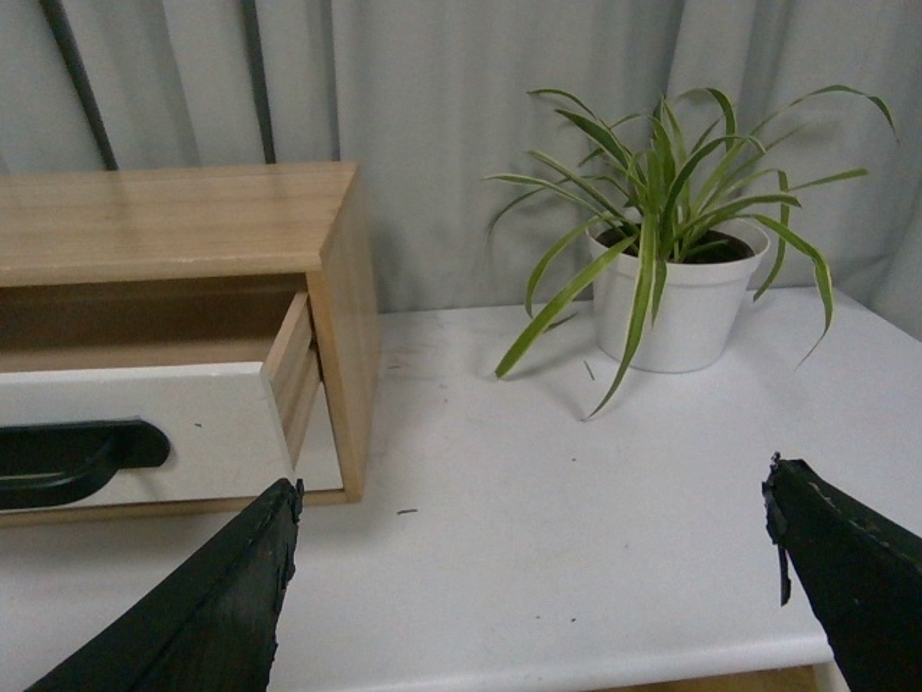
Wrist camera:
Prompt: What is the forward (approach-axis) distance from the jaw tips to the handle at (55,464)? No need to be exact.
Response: 11 cm

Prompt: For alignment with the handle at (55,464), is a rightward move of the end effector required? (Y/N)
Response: N

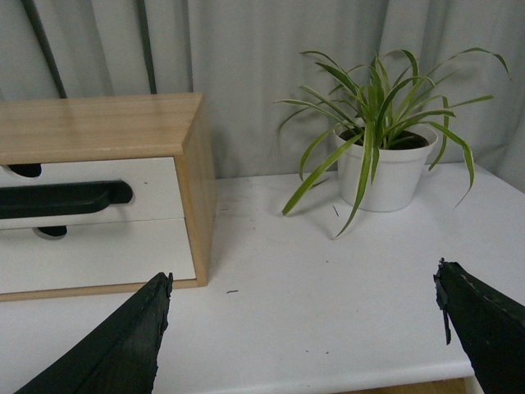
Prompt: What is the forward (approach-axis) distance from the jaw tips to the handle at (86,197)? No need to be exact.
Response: 23 cm

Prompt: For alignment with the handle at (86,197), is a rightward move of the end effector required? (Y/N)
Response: N

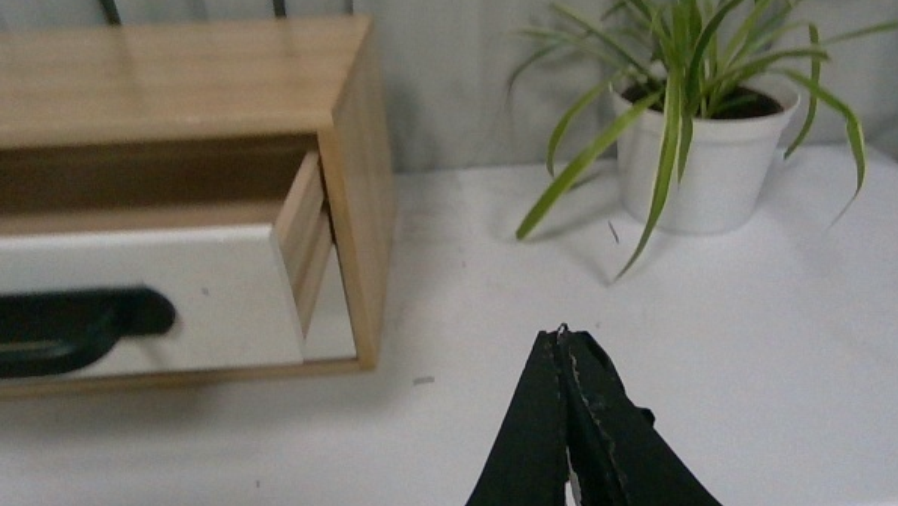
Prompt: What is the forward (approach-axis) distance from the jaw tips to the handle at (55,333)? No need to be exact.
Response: 11 cm

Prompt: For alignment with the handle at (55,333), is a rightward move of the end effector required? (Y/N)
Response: N

